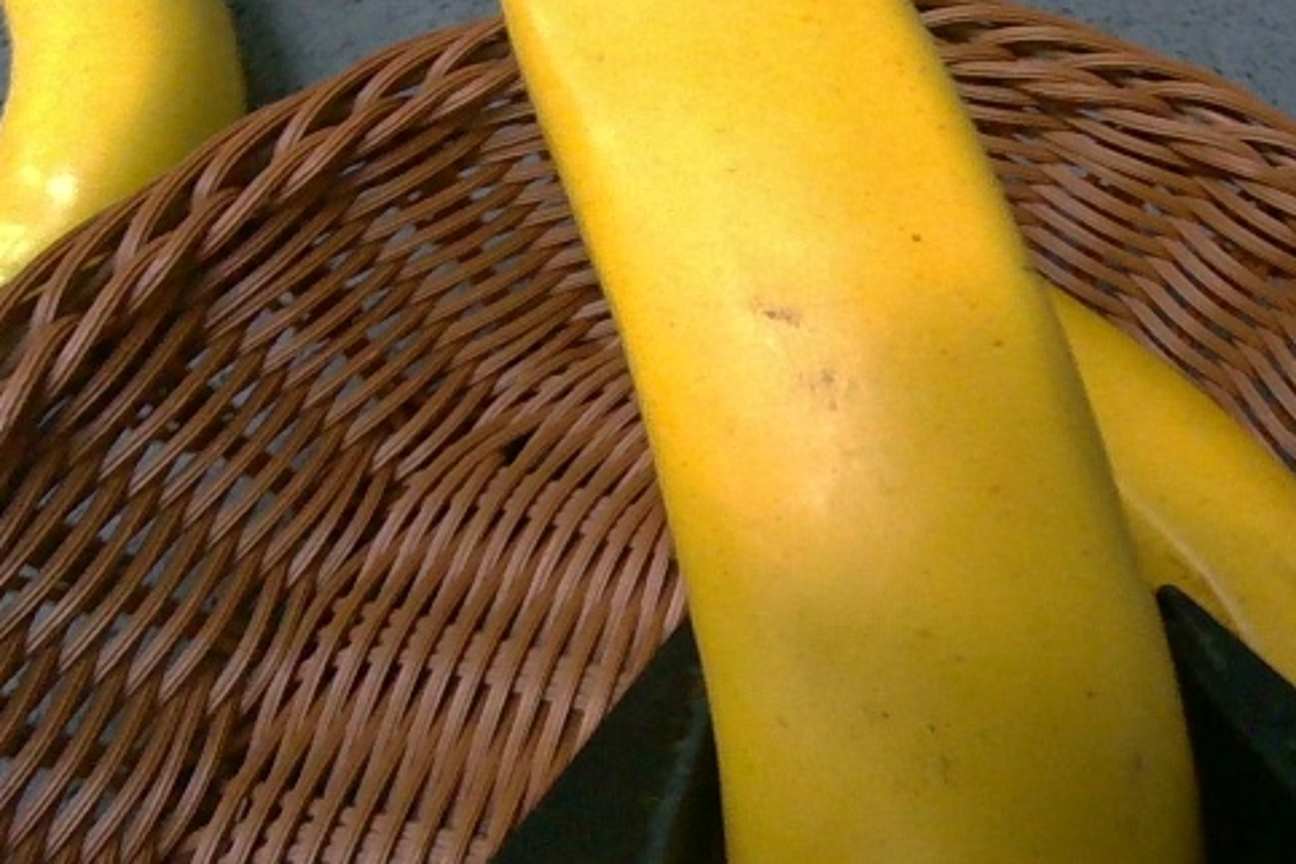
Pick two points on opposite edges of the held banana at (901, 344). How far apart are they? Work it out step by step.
Actual size ~ 3.1 cm
Edge pixels: (643, 408), (1052, 308)
Size in pixels = sqrt((1052 - 643)**2 + (408 - 308)**2) = 421 px
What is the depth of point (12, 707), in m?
0.147
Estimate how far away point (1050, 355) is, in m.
0.077
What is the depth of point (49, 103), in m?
0.197
